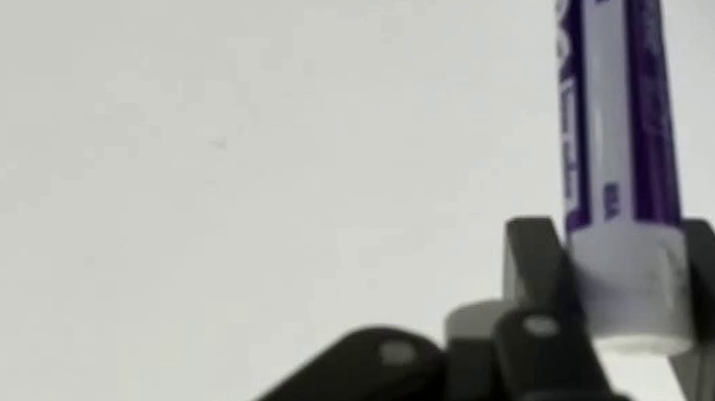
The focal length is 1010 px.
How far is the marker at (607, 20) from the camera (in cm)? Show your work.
Real size ≈ 1.8 cm
Edge pixels: (556, 25), (662, 16)
Size in the image = √((662 - 556)² + (25 - 16)²) = 106 px
Depth = focal length × real size / size in the image = 1010 × 1.8 / 106 = 17.2 cm
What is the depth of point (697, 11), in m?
0.241
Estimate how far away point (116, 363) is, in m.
0.264
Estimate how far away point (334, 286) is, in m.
0.259
